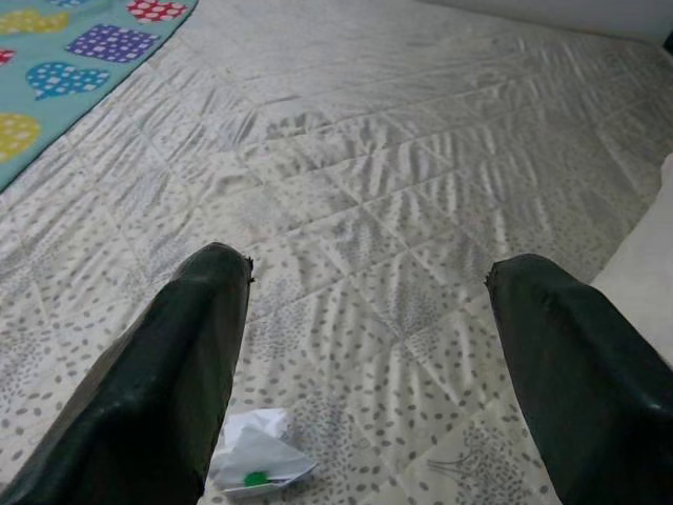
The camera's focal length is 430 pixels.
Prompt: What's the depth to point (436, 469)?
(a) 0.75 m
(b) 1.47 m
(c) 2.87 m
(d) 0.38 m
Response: d

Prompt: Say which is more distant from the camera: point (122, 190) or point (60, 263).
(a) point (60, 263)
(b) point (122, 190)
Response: b

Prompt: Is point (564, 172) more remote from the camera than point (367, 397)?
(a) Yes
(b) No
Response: a

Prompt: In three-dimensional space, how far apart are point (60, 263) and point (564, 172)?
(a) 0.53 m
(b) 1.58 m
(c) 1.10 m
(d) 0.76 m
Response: d

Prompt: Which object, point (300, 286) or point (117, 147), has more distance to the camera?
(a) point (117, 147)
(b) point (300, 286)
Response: a

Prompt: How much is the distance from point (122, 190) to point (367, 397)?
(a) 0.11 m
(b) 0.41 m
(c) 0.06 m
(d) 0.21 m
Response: b

